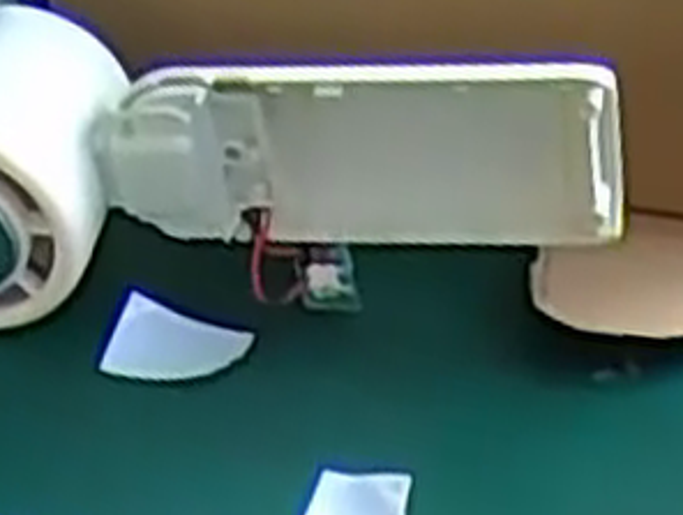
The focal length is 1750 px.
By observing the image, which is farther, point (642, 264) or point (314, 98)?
point (642, 264)

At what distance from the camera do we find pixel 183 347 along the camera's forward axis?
15.54 inches

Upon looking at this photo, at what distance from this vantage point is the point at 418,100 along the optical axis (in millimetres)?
364

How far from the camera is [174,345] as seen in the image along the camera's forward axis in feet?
1.298

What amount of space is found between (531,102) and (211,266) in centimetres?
8.4

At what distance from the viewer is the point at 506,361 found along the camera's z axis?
1.286ft

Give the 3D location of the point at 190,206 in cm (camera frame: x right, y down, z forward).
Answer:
(-3.4, -1.1, 38.9)

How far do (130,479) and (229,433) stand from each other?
24 mm

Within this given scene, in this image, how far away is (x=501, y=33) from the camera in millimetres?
404

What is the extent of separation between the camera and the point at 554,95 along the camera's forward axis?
35.7 centimetres

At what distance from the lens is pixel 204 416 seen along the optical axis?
0.386 m

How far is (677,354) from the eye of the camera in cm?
39.2

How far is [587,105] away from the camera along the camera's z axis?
35.7 cm

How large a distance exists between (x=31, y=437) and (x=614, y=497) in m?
0.130

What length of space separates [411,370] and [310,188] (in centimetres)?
4.6

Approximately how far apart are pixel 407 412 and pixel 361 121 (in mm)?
65

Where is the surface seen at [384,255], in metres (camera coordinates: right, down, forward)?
(0.009, -0.001, 0.392)

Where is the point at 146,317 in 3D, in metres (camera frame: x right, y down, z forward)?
(-0.044, 0.014, 0.396)

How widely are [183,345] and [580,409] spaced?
89mm
